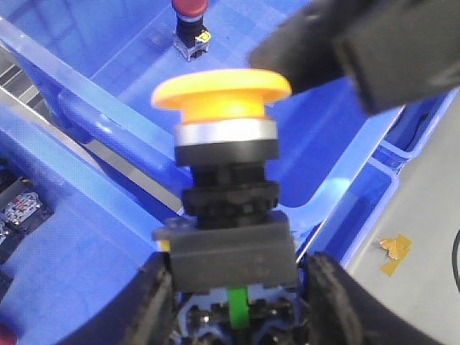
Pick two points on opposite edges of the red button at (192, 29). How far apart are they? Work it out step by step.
Real size ~ 3.8 cm
Edges: (175, 30), (206, 29)
Apparent size = sqrt((206 - 175)**2 + (30 - 29)**2) = 31 px
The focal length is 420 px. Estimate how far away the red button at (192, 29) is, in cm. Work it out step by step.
Depth = focal length * real size / apparent size = 420 * 3.8 / 31 = 51.5 cm
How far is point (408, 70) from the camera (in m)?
0.12
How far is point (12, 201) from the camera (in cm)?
39.6
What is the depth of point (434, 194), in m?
1.32
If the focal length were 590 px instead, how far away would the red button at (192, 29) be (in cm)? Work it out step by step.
Depth = focal length * real size / apparent size = 590 * 3.8 / 31 = 72.3 cm
